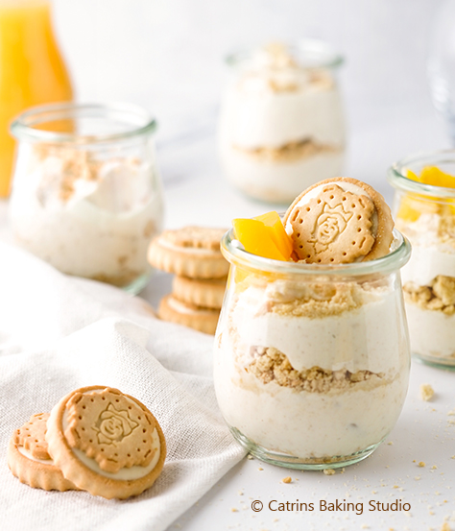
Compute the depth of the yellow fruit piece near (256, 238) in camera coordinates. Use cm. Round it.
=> 42 centimeters
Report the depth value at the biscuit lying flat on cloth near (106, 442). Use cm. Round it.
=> 40 centimeters
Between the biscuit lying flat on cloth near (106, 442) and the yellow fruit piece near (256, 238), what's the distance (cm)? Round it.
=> 9 centimeters
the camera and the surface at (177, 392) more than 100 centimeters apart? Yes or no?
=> no
